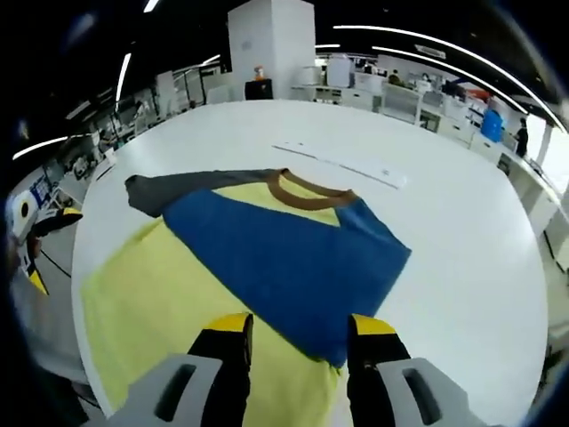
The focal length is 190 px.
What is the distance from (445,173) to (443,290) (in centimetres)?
31.6

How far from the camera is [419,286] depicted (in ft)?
0.528

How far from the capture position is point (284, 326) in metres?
0.140

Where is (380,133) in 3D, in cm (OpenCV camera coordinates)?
(25.6, -27.9, 46.6)

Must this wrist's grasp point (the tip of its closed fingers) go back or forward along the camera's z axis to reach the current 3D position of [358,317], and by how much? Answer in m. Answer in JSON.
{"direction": "back", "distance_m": 0.031}

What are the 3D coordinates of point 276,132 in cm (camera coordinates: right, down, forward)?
(-4.8, -26.8, 47.7)

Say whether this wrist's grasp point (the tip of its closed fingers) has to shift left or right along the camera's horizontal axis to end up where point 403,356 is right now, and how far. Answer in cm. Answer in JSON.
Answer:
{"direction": "right", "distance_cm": 3.5}

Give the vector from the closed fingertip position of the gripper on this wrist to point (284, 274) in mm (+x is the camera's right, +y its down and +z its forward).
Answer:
(-21, -12, 47)

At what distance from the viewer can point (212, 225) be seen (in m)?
0.222

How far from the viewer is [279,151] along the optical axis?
1.247 feet

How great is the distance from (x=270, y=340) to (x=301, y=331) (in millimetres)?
26

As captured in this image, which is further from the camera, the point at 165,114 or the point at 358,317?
the point at 165,114

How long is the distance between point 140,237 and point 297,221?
0.750 ft

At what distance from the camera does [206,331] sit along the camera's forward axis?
0.078 meters

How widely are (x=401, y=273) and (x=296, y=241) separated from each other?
4.72 inches

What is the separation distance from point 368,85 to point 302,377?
236.1 cm

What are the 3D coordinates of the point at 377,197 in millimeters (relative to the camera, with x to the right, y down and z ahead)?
(125, -47, 262)

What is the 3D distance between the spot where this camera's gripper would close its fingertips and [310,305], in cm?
2.6

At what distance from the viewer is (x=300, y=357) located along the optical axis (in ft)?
0.386

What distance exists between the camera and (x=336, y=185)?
28.4cm

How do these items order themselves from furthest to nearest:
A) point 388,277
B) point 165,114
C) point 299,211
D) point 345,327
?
point 165,114
point 299,211
point 388,277
point 345,327

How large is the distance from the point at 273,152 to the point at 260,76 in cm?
257.3

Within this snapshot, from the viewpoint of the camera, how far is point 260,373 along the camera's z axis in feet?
0.354

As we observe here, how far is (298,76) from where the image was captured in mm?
2026

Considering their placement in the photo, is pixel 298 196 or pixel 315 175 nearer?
pixel 298 196

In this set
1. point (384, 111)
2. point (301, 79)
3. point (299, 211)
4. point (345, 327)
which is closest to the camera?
point (345, 327)
